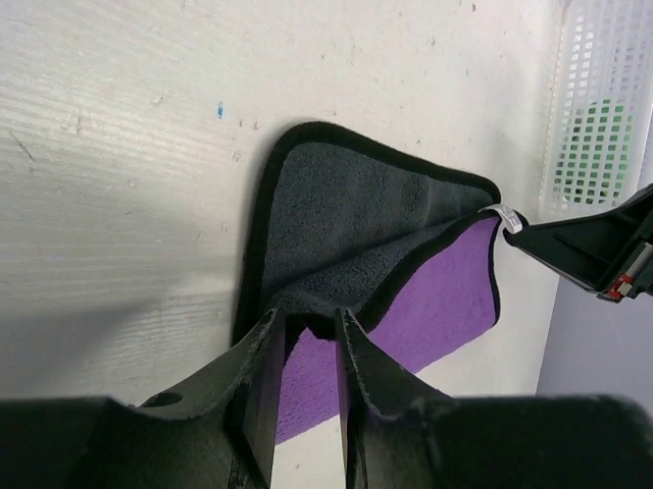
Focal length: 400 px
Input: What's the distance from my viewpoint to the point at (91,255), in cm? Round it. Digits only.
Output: 13
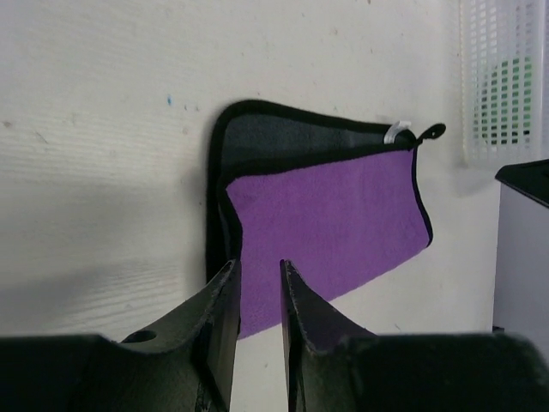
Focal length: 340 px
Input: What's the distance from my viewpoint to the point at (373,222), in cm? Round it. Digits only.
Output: 35
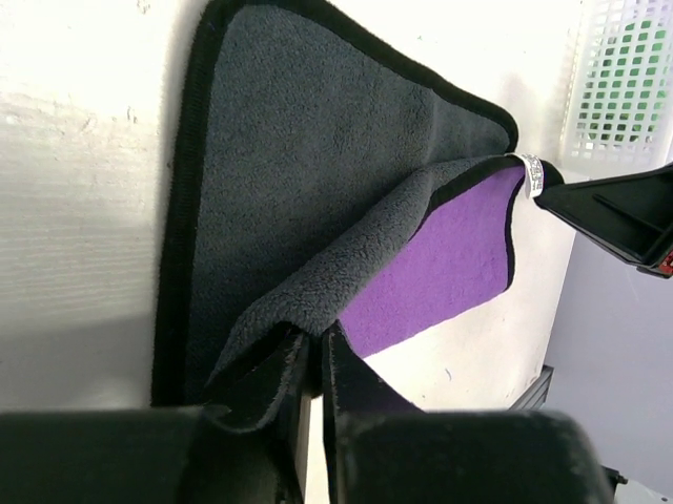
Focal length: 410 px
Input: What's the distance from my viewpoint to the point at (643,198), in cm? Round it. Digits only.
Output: 28
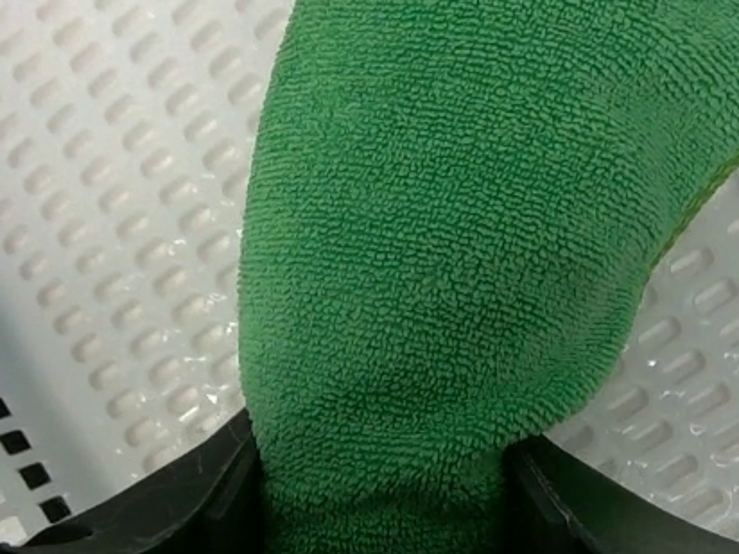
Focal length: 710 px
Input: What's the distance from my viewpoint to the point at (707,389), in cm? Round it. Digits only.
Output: 17
